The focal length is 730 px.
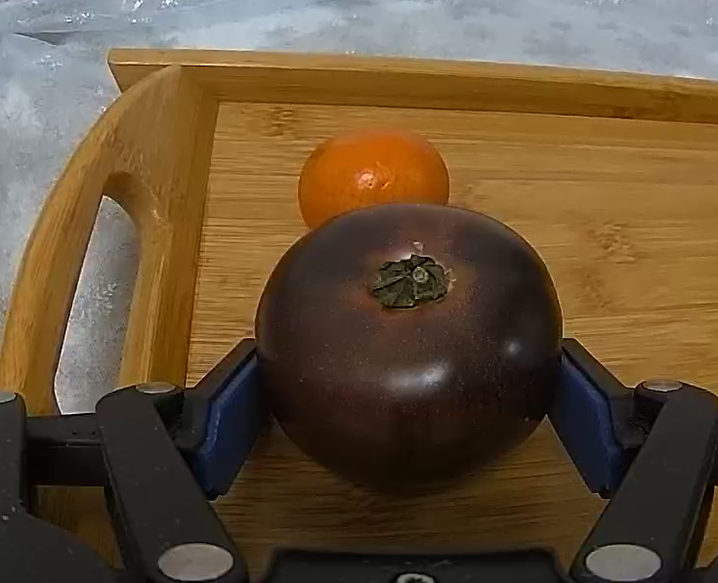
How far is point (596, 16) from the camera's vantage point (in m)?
0.400

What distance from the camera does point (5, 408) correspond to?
0.315 ft

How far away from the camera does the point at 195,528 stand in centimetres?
7.2

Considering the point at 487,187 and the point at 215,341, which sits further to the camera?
the point at 487,187

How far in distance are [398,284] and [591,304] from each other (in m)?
0.095

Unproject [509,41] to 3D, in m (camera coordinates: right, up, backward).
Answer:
(0.078, 0.129, -0.356)

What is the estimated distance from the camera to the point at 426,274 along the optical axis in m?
0.132

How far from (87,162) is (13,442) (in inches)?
4.41

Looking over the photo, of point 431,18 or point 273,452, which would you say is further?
point 431,18

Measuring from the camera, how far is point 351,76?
0.260m

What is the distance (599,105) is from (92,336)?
211 millimetres

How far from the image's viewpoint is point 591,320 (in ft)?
0.660

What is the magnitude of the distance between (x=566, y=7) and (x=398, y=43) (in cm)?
13.5

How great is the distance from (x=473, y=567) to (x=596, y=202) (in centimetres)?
19.6

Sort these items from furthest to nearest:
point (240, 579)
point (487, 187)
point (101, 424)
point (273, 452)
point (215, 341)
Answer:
point (487, 187) > point (215, 341) > point (273, 452) > point (101, 424) > point (240, 579)

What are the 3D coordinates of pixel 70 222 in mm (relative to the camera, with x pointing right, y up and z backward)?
(-70, 15, -166)

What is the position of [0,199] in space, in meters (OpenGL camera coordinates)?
(-0.121, 0.027, -0.223)

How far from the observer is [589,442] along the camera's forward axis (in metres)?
0.116

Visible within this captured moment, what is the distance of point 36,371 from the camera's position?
0.137m

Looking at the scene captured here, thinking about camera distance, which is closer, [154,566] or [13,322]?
[154,566]

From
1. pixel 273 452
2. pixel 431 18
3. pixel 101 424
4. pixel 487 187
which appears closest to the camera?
pixel 101 424

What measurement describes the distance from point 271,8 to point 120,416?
0.298 m

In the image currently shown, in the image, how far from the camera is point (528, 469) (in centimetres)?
16.6
